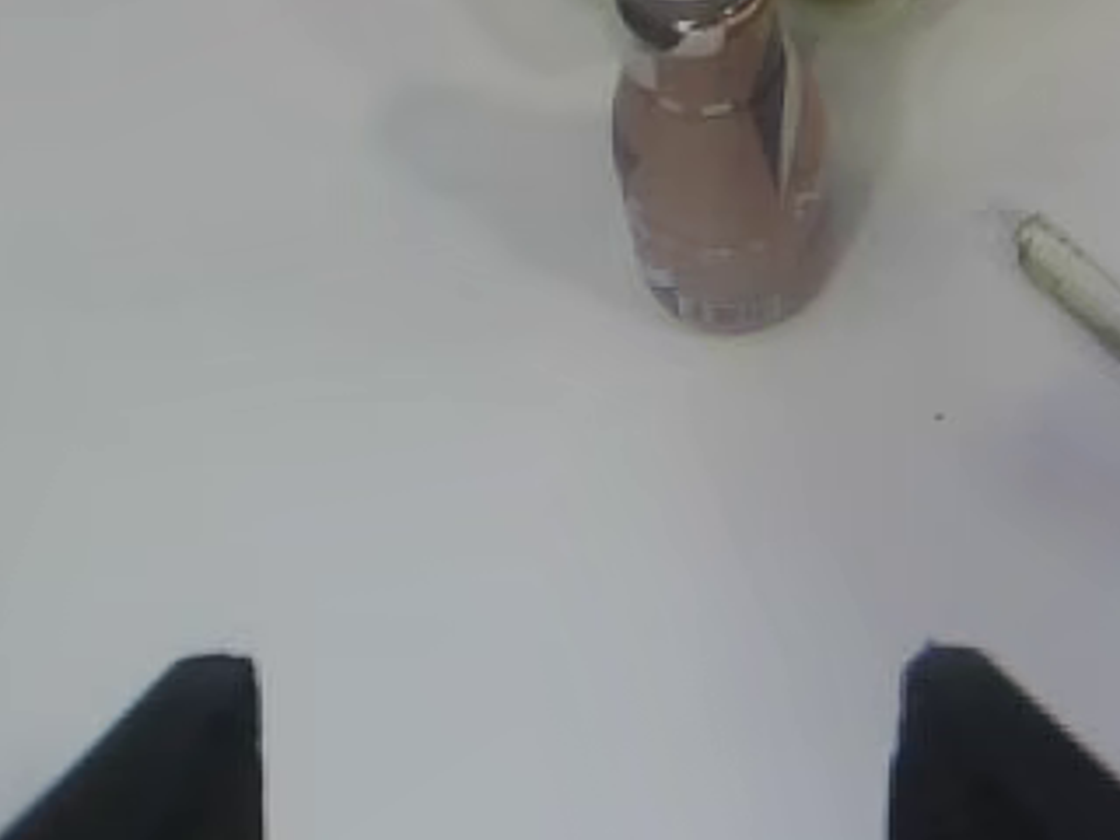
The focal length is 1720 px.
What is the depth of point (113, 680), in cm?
49.5
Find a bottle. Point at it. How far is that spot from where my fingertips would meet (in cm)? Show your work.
Where the fingertips would meet: pixel (572, 775), depth ~ 12.0 cm
Bottle: pixel (722, 124), depth ~ 41.7 cm
Ahead = object depth - fingertip depth = 41.7 - 12.0 = 29.7 cm
Right of the fingertips ~ 4.2 cm
Down from the fingertips ~ -8.0 cm
Total distance = sqrt(ahead**2 + right**2 + down**2) = sqrt(29.7**2 + 4.2**2 + (-8.0)**2) = 31.0 cm
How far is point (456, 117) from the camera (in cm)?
55.9
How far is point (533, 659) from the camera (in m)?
0.474
